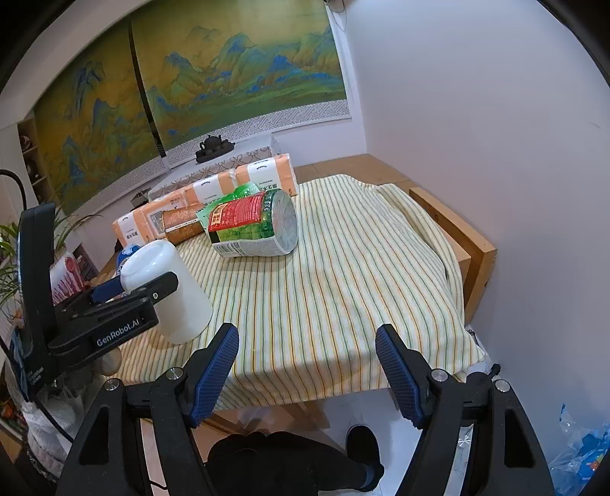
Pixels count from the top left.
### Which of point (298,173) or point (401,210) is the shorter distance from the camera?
point (401,210)

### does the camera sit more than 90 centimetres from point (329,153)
yes

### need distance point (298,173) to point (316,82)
73.3 centimetres

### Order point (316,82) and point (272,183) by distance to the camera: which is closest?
point (272,183)

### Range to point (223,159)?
105.6 centimetres

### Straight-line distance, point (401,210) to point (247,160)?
88.2 centimetres

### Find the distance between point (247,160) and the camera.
102.4 centimetres

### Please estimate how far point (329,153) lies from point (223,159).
95.4 centimetres

